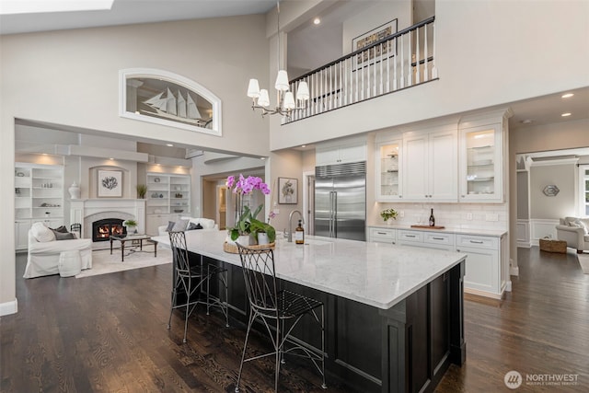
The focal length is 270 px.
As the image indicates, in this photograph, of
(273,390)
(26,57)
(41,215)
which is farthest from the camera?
(41,215)

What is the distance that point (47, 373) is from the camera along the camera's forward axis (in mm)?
2166

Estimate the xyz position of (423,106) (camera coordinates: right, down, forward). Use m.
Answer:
(1.93, -1.35, 4.03)

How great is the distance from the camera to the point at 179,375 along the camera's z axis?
2123 mm

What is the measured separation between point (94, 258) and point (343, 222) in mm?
6044

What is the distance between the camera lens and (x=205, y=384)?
2018mm

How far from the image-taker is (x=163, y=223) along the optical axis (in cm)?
1025

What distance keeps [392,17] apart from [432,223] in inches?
153

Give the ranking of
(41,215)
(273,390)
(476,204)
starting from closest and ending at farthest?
(273,390)
(476,204)
(41,215)

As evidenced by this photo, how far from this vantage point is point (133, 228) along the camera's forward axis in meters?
8.31

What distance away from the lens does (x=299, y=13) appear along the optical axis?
534 centimetres

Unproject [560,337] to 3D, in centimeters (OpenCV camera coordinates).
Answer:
(262, 138, 265)

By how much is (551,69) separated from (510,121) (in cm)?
154

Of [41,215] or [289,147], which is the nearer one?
[289,147]

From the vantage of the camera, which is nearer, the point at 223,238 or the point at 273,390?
the point at 273,390

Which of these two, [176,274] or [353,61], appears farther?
[353,61]

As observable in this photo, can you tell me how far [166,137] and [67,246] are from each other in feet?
9.33

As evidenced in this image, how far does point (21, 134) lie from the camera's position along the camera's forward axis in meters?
7.41

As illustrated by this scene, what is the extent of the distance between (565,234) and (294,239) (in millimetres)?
8048

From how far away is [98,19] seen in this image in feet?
12.5

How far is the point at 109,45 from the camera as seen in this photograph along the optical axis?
13.6 ft

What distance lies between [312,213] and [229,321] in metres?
4.20

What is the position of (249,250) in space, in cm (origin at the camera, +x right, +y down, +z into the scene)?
(-32, 39, 192)
